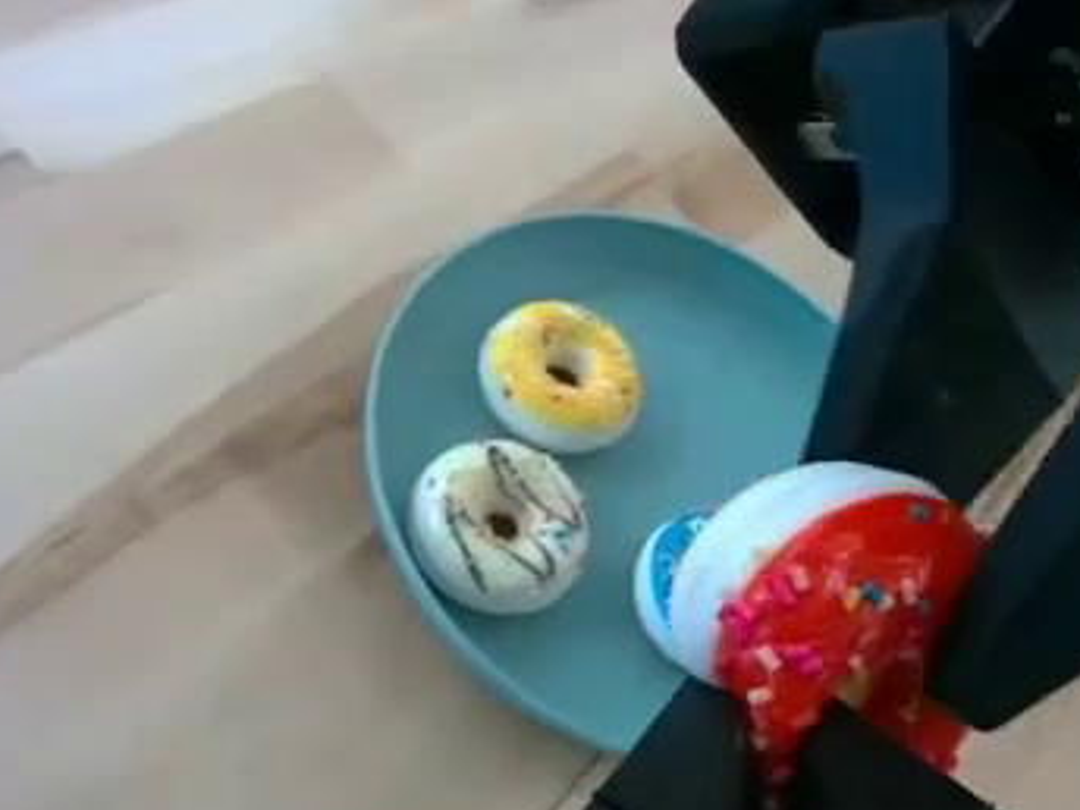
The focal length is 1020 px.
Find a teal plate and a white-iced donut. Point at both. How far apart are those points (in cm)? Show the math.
Teal plate: at (729, 334), depth: about 35.6 cm
White-iced donut: at (500, 510), depth: about 27.4 cm
Gap in the image plane: about 9.2 cm
Depth gap = 35.6 - 27.4 = 8.2 cm
Distance = sqrt(gap in the image plane^2 + depth gap^2) = sqrt(9.2^2 + 8.2^2) = 12.3 cm
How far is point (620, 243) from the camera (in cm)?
33.9
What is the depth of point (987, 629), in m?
0.102
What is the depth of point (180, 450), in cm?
26.0
